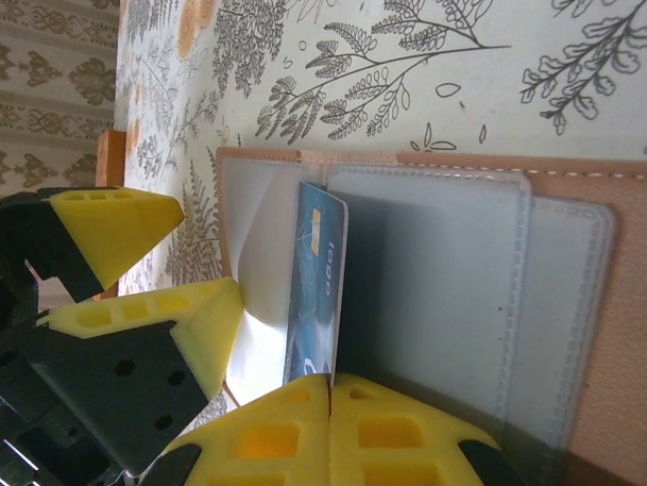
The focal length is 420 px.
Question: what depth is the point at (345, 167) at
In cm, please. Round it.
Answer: approximately 12 cm

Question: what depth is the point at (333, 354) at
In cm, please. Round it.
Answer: approximately 9 cm

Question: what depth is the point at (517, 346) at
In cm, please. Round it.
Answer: approximately 7 cm

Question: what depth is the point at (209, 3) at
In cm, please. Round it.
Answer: approximately 23 cm

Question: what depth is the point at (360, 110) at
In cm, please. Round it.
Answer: approximately 11 cm

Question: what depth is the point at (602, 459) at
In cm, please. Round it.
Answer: approximately 6 cm

